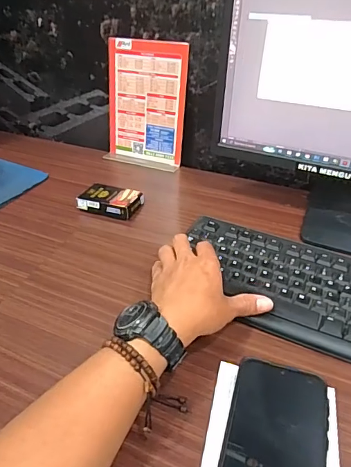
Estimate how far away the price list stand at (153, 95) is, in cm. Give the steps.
Opposite edges: (149, 39), (139, 164)
Physical span ≈ 22.8 cm
Span in pixels = √((149 − 139)² + (164 − 39)²) = 125 px
Focal length ≈ 410 px
Distance from the camera = focal length × physical span / span in pixels = 410 × 22.8 / 125 = 74.8 cm
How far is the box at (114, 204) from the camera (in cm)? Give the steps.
Opposite edges: (77, 196), (140, 207)
Physical span ≈ 10.2 cm
Span in pixels = √((140 − 77)² + (207 − 196)²) = 64 px
Distance from the camera = focal length × physical span / span in pixels = 410 × 10.2 / 64 = 65.3 cm
